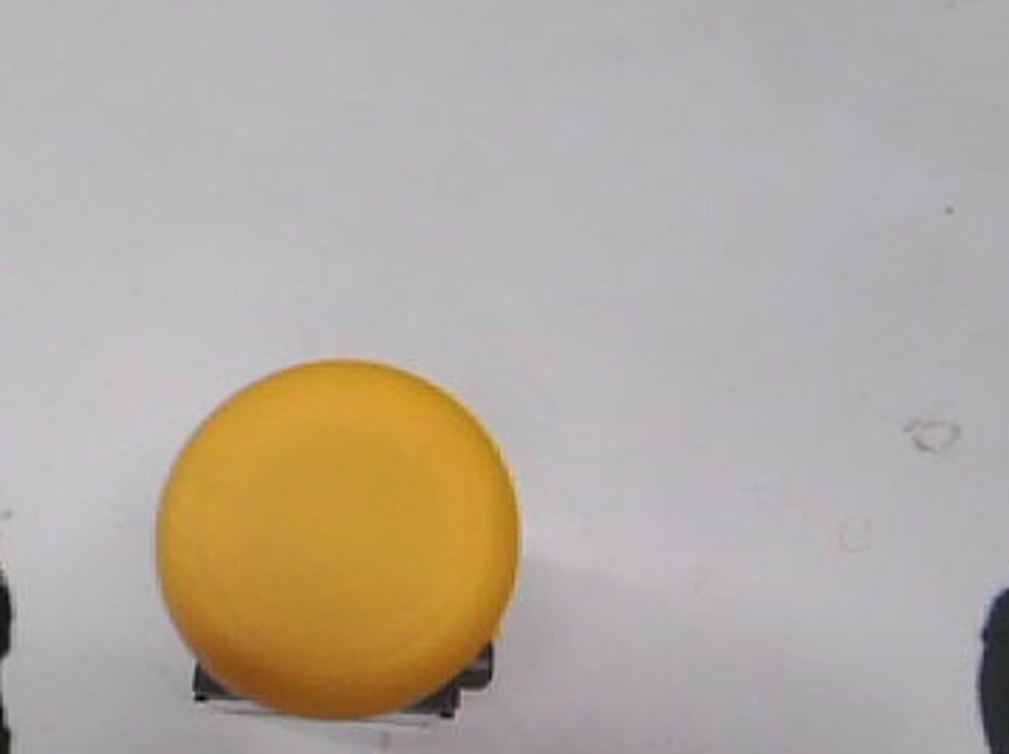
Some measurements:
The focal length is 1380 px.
camera to the yellow button near (x=334, y=523) distance pls roughly 0.145 metres
Can you estimate how wide the yellow button near (x=334, y=523) actually is? roughly 0.038 metres
